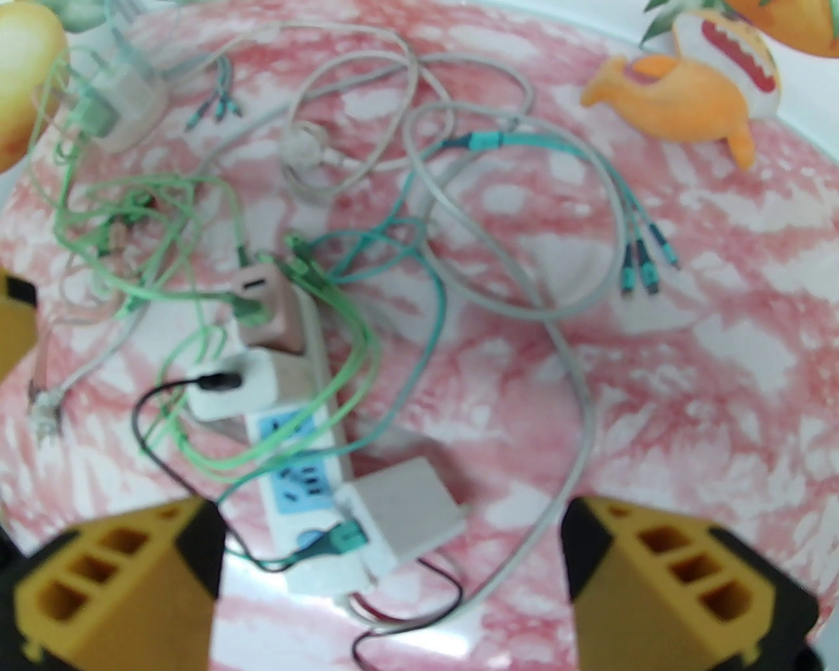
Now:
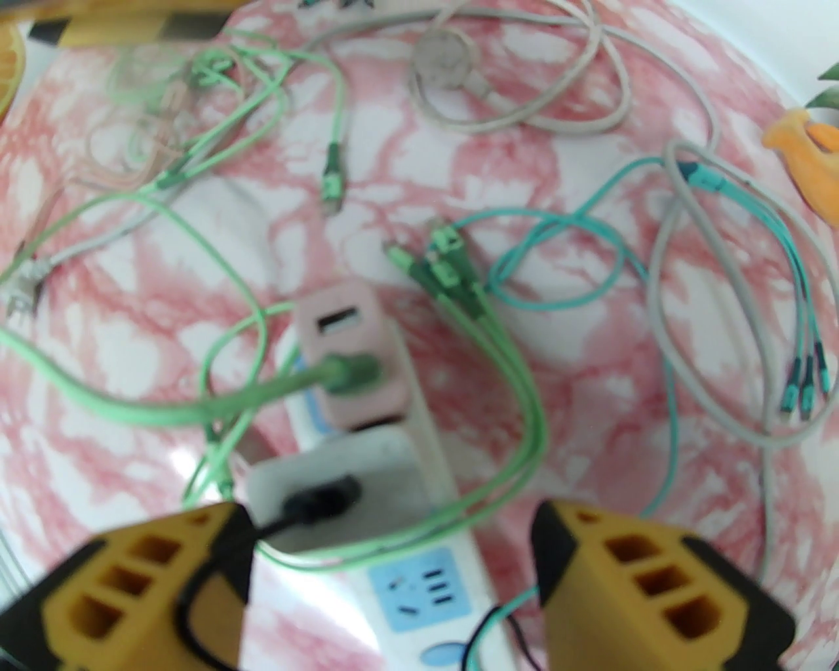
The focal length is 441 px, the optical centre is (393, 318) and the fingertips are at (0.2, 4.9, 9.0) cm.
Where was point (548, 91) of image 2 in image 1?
[382, 140]
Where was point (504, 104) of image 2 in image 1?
[354, 164]
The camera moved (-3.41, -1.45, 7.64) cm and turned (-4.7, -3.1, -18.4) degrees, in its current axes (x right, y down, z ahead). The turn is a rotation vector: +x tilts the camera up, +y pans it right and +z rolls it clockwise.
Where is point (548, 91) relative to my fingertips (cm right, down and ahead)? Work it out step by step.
Same point in image 1: (382, 140)
Lens distortion: too large to triangulate
Depth by eye ≈ 19.8 cm
Right of the camera ≈ 8.3 cm
Down from the camera ≈ -12.1 cm
From the fingertips = (right, down, depth) - fingertips = (8.3, -12.1, 19.8) - (0.2, 4.9, 9.0) = (8.1, -17.0, 10.8) cm
Between the fingers? no
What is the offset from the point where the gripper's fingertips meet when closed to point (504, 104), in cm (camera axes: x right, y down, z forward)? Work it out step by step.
Same point in image 1: (354, 164)
Lens distortion: too large to triangulate
Depth by eye ≈ 20.9 cm
Right of the camera ≈ 6.0 cm
Down from the camera ≈ -11.5 cm
From the fingertips = (right, down, depth) - fingertips = (6.0, -11.5, 20.9) - (0.2, 4.9, 9.0) = (5.8, -16.4, 11.9) cm
Between the fingers? no
